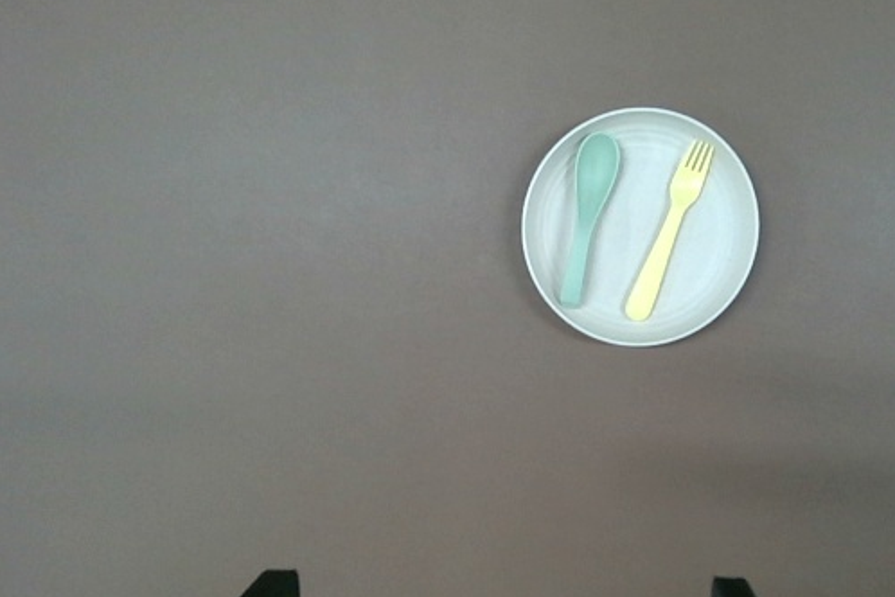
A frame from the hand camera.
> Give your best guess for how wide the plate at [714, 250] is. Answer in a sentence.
My estimate is 0.202 m.
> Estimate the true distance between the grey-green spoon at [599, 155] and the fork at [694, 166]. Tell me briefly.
About 0.082 m, straight-line.
